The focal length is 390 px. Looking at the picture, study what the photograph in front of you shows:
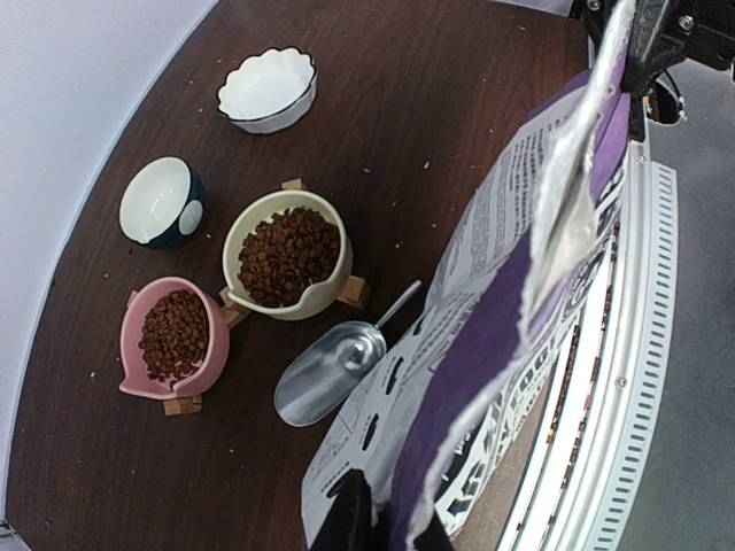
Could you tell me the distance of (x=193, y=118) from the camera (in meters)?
0.50

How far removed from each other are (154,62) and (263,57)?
0.940 ft

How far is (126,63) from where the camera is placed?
19.63 inches

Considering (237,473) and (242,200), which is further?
(242,200)

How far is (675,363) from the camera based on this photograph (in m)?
0.32

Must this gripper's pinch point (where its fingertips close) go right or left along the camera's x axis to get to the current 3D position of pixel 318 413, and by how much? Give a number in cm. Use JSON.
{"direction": "left", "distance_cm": 5.1}

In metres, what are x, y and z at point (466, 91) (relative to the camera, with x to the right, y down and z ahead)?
(0.115, -0.253, 0.446)

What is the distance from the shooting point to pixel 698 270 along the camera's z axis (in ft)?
1.12

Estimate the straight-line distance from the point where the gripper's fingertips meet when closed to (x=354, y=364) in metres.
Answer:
0.26

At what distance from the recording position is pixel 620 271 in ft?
1.18

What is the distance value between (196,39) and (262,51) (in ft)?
0.60

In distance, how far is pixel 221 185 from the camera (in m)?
0.46

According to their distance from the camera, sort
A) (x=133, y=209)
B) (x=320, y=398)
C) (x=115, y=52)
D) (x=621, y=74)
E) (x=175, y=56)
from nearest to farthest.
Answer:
(x=621, y=74)
(x=320, y=398)
(x=133, y=209)
(x=115, y=52)
(x=175, y=56)

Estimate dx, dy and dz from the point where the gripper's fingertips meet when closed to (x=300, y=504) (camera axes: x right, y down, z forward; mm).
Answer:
(-79, 165, 249)

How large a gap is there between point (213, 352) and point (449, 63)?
465 mm

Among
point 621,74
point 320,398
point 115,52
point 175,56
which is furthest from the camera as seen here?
point 175,56

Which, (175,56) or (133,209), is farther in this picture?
(175,56)

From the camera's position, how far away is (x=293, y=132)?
0.46 m

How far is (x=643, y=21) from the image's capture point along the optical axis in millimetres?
74

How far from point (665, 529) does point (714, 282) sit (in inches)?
11.19

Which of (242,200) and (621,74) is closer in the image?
(621,74)

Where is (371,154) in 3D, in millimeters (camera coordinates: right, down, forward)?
(-7, -156, 436)

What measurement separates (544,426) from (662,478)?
15.4 cm

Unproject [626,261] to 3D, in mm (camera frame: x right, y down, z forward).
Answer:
(270, -29, 361)

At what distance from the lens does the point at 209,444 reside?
369 mm

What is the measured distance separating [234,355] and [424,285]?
0.21m

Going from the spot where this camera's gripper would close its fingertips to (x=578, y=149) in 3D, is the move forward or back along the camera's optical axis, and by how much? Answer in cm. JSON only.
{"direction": "back", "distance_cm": 3.3}
